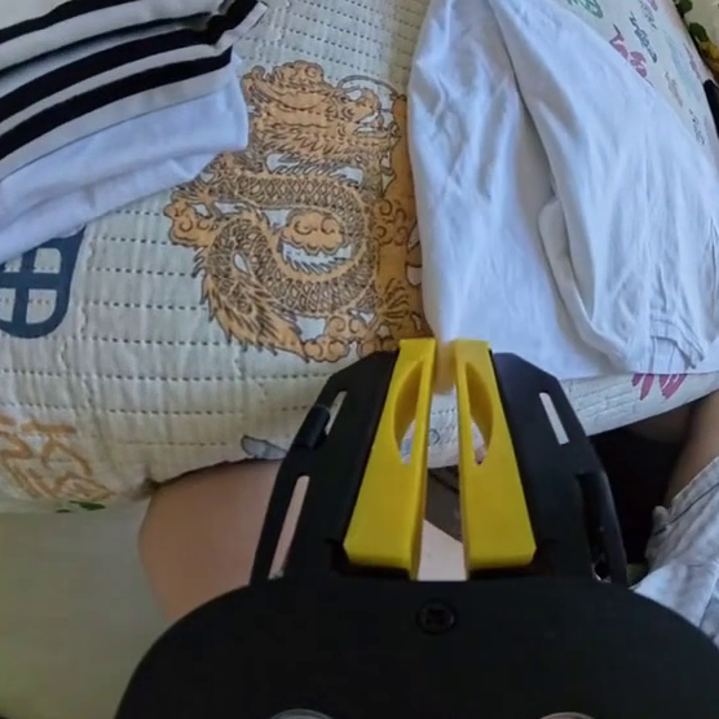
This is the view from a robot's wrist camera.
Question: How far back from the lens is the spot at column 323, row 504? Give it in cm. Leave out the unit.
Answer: 7.4

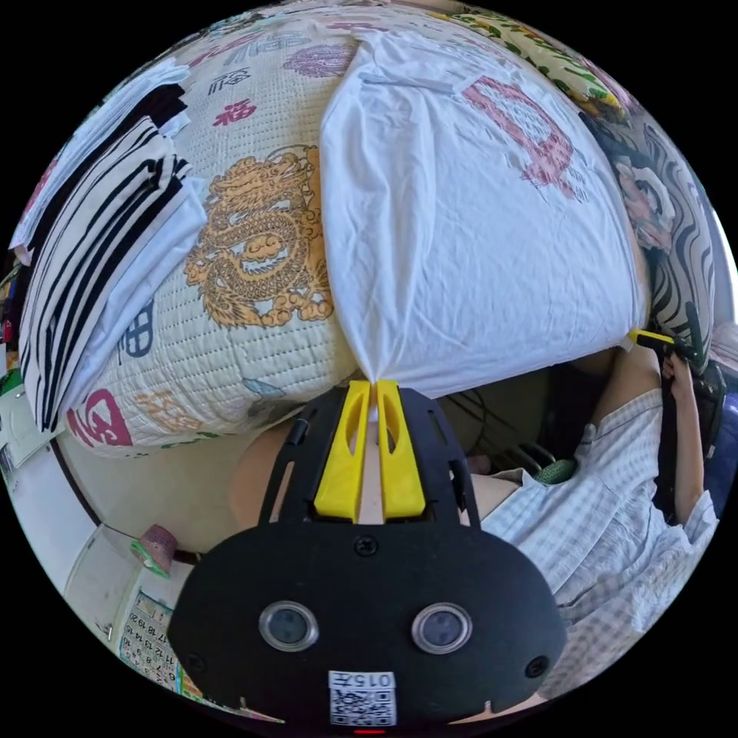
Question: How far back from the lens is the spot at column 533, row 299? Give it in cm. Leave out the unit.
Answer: 16.2

